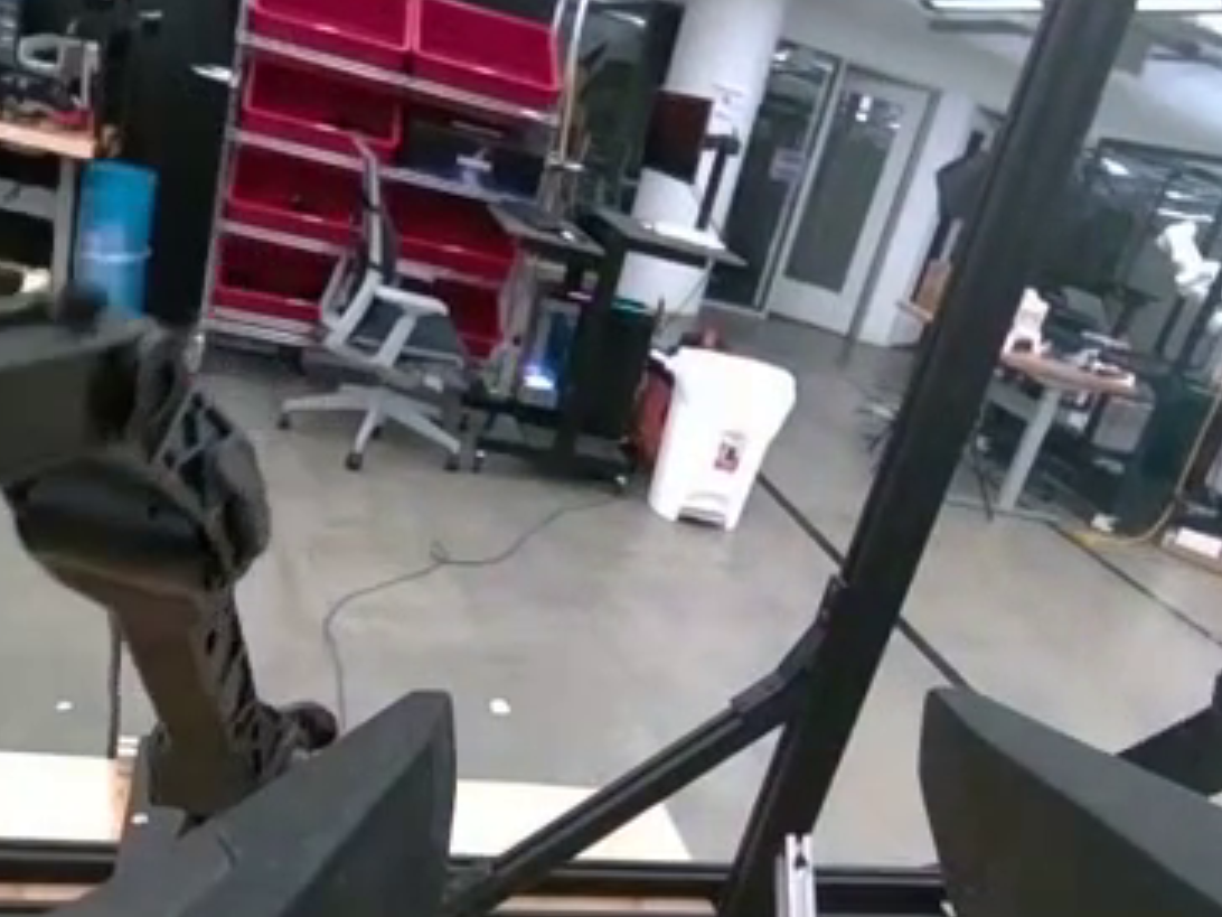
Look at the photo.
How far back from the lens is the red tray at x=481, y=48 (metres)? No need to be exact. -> 3.9 meters or so.
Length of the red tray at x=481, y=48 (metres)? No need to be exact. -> About 0.5 meters.
